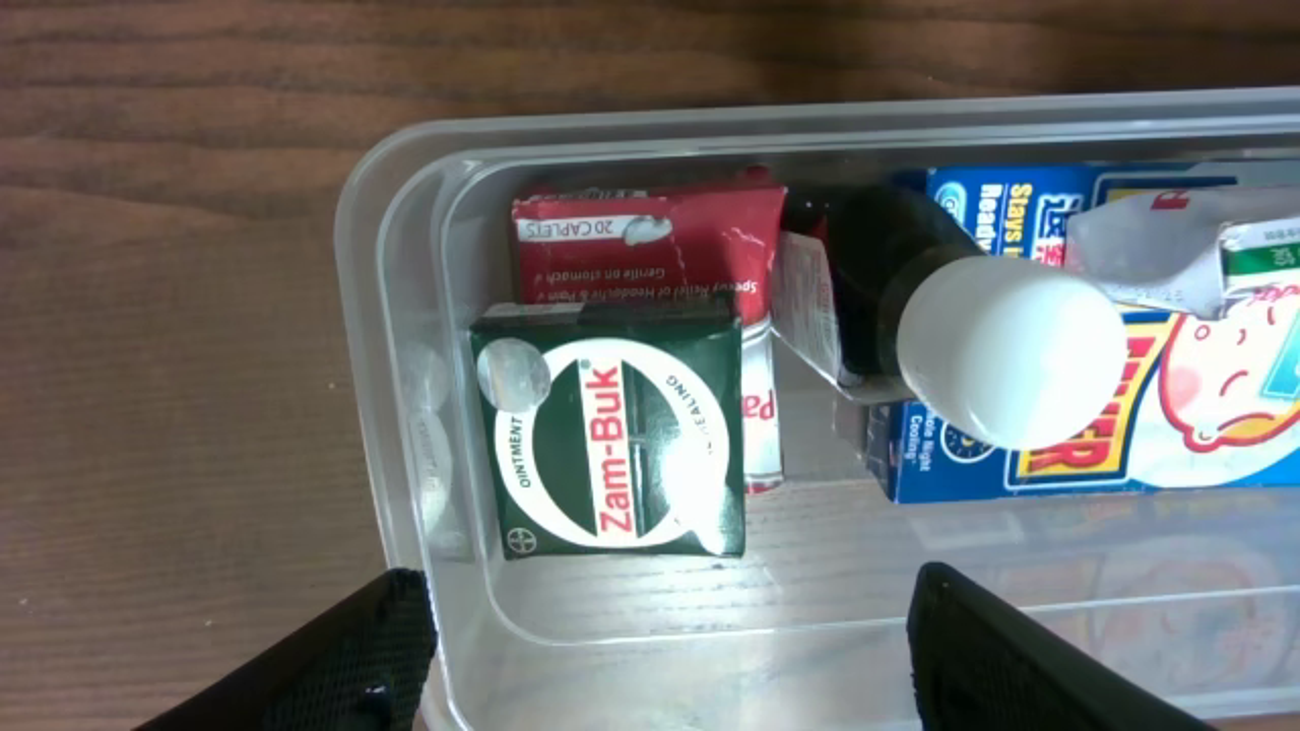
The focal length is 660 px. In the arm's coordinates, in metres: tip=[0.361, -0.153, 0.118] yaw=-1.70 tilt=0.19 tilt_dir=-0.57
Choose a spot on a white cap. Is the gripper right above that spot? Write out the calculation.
White cap: pixel (1012, 344)
Going straight down, the gripper lands at: (627, 435)
Error right in the picture ≈ 0.058 m
Error up in the picture ≈ 0.034 m
Picture right, in the arm's axes = (cos(yaw), sin(yaw)) = (cos(-1.70), sin(-1.70)) = (-0.129, -0.992)
Picture up, in the arm's axes = (-sin(yaw), cos(yaw)) = (0.992, -0.129)
Move = error right · picture right + error up · picture up = 0.058 · (-0.129, -0.992) + 0.034 · (0.992, -0.129) = (0.026, -0.062) m
New position = tip + move = (0.361, -0.153) + (0.026, -0.062) = (0.387, -0.215) m
Length of the move = √(0.026² + (-0.062)²) = 0.067 m
Lined up (within 0.02 m)? 0.067 ≥ 0.02, so no
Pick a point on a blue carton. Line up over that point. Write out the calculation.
Blue carton: pixel (1189, 429)
Going straight down, the gripper lands at: (627, 435)
Error right in the picture ≈ 0.179 m
Error up in the picture ≈ -0.016 m
Picture right, in the arm's axes = (cos(yaw), sin(yaw)) = (cos(-1.70), sin(-1.70)) = (-0.129, -0.992)
Picture up, in the arm's axes = (-sin(yaw), cos(yaw)) = (0.992, -0.129)
Move = error right · picture right + error up · picture up = 0.179 · (-0.129, -0.992) + (-0.016) · (0.992, -0.129) = (-0.039, -0.176) m
New position = tip + move = (0.361, -0.153) + (-0.039, -0.176) = (0.322, -0.329) m
Length of the move = √((-0.039)² + (-0.176)²) = 0.180 m
Lined up to begin with (within 0.02 m)? 0.180 ≥ 0.02, so no
